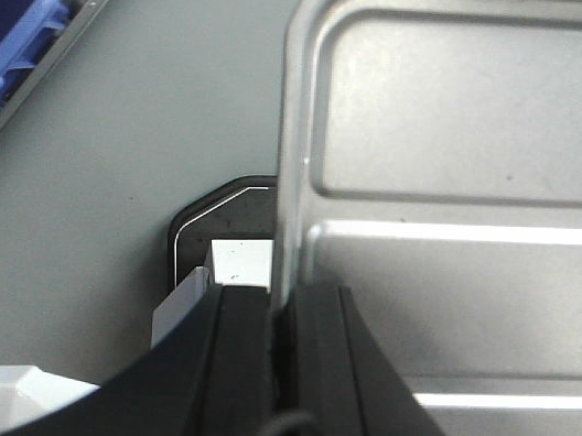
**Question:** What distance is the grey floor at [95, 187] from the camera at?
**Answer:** Around 926 millimetres.

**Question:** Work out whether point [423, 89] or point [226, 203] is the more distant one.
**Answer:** That's point [226, 203].

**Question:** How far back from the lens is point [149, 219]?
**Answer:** The depth is 961 millimetres.

